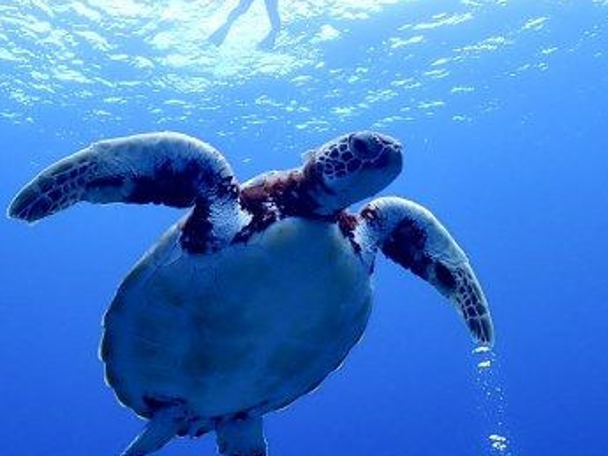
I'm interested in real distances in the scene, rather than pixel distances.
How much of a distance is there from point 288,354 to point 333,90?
16552mm

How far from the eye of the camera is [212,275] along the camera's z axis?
3.96m

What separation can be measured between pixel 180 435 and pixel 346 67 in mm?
14913

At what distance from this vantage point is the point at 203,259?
13.0 feet

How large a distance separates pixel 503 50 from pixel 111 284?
102ft

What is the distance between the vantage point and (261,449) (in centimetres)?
545

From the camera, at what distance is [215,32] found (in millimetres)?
15801

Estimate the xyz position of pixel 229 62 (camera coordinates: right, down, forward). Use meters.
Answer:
(-1.85, -4.06, 18.64)

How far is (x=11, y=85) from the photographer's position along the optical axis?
65.7 feet

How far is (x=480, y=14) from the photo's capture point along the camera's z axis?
18168 mm

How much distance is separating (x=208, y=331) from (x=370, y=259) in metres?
1.10

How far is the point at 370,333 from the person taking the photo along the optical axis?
50.5 meters

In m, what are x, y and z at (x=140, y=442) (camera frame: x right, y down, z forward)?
(-1.12, 1.46, 5.12)

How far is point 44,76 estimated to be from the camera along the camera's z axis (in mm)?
19372

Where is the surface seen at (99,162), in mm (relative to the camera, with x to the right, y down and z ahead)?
(-1072, -339, 3931)

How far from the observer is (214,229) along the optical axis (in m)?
3.96
